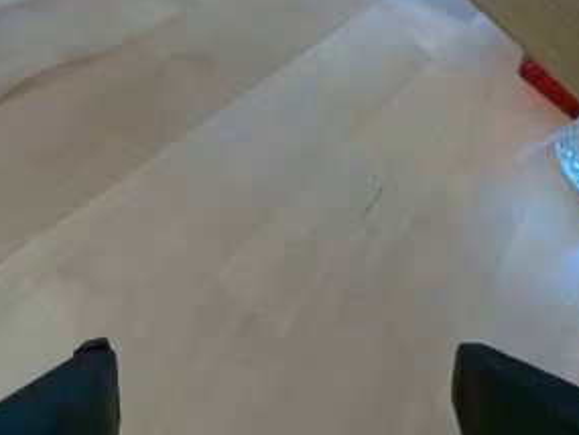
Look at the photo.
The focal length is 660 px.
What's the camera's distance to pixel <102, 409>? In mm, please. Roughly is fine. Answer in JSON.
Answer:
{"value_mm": 88}
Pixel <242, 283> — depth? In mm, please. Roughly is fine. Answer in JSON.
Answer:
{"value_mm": 233}
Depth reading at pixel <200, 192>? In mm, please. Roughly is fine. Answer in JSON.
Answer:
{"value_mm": 246}
